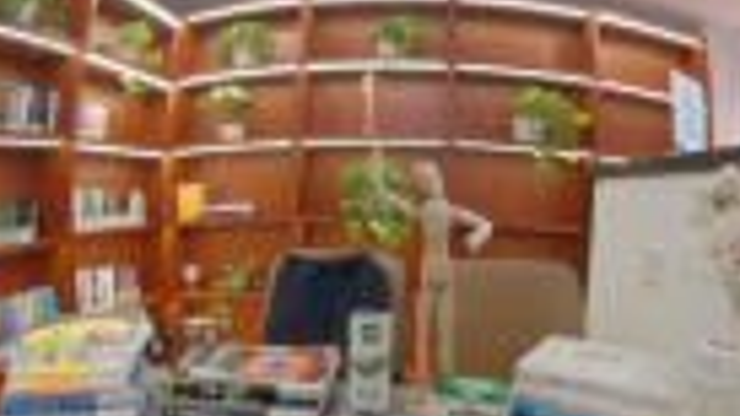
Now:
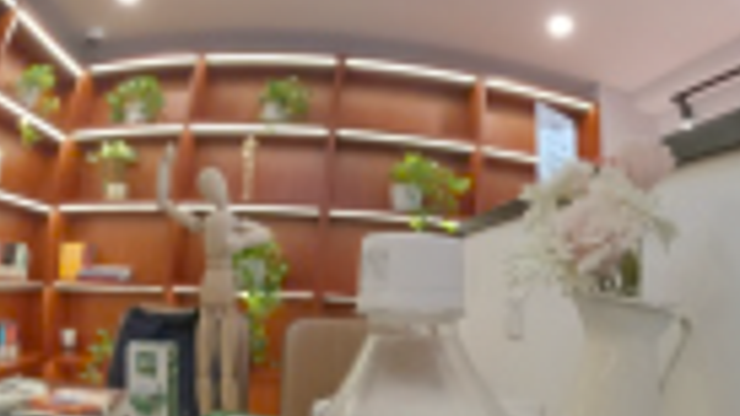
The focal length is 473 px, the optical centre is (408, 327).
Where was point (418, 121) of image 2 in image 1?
[533, 54]
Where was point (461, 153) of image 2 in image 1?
[580, 88]
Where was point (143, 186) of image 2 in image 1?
[260, 125]
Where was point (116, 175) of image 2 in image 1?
[230, 117]
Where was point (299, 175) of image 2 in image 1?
[420, 108]
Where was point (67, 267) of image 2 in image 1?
[186, 207]
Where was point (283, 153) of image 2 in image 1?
[402, 87]
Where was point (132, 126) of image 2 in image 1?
[242, 70]
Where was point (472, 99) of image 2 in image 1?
[585, 33]
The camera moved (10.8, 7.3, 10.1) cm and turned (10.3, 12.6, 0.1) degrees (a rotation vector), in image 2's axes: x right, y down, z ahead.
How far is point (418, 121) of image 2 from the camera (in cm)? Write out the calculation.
In image 1: (533, 54)
Lens distortion: too large to triangulate
Estimated depth: about 252.7 cm
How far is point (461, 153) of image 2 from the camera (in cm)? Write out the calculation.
In image 1: (580, 88)
Lens distortion: too large to triangulate
Estimated depth: about 253.3 cm
